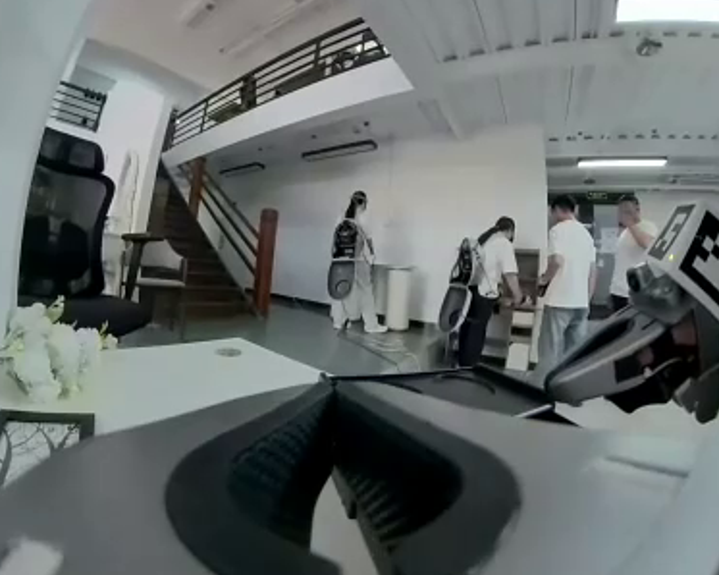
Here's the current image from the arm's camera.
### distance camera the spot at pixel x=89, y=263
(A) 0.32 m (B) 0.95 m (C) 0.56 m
B

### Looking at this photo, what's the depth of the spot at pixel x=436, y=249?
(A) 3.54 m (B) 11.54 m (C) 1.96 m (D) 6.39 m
A

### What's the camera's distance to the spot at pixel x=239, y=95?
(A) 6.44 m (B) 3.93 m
B

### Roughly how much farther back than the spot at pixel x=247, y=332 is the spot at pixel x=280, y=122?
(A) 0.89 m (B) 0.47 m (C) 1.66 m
B

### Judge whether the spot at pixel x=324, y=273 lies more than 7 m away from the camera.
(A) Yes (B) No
B

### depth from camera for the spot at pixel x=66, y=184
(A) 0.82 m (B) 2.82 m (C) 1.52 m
A

